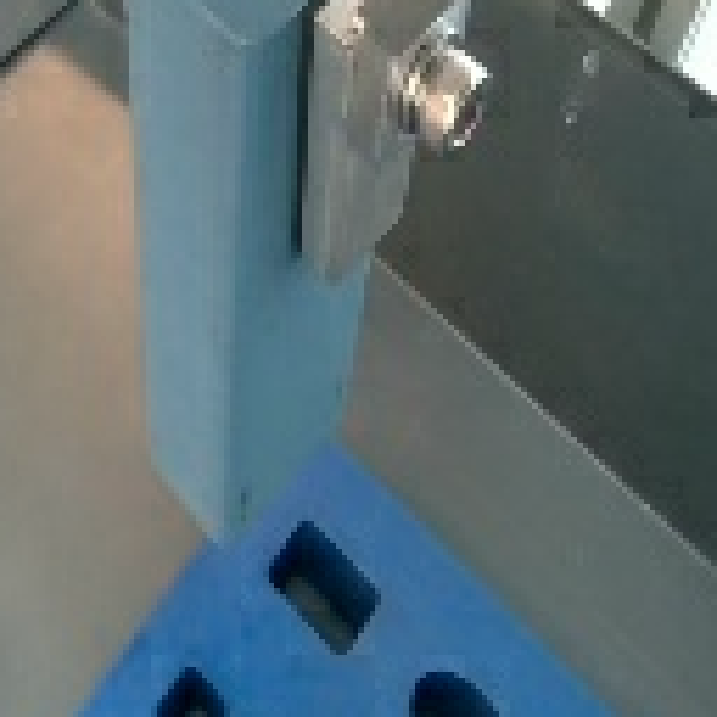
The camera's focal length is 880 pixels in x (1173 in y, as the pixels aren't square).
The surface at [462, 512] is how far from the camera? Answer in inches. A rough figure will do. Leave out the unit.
18
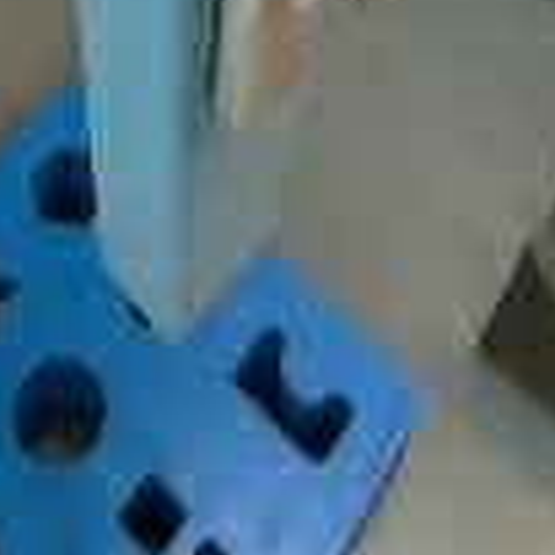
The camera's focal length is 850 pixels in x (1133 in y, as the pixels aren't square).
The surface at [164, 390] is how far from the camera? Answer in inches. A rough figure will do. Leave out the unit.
15
